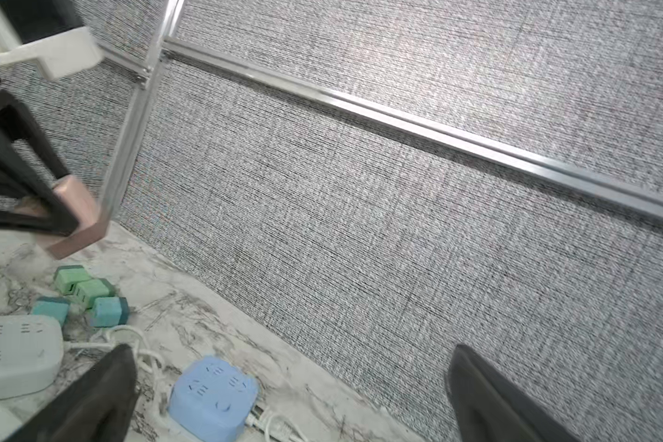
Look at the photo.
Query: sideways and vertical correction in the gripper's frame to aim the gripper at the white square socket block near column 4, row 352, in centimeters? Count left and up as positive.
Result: (33.2, -22.9)
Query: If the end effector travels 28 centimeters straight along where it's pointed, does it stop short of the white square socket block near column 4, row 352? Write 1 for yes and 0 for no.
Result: 0
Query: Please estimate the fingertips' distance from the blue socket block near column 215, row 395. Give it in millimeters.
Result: 391
